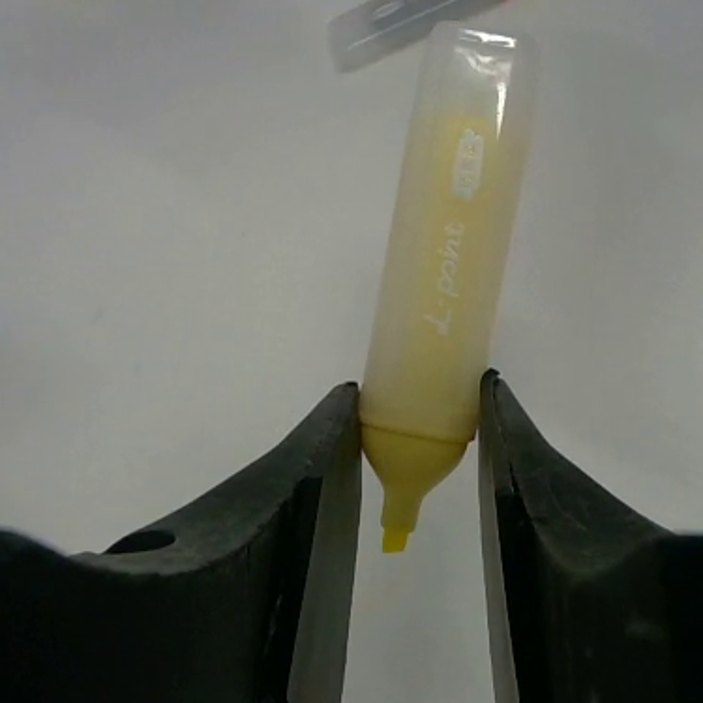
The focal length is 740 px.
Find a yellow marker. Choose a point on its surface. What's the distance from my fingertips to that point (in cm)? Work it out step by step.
Where the fingertips would meet: at (421, 397), depth ~ 14.9 cm
Yellow marker: at (471, 119), depth ~ 14.4 cm
Forward = object depth - fingertip depth = 14.4 - 14.9 = -0.5 cm
Right of the fingertips ~ 1.0 cm
Down from the fingertips ~ -5.5 cm
Straight-line distance = sqrt(forward**2 + right**2 + down**2) = sqrt((-0.5)**2 + 1.0**2 + (-5.5)**2) = 5.6 cm
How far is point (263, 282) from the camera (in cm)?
31.6
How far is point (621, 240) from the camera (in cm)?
27.3
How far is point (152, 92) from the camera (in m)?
0.358
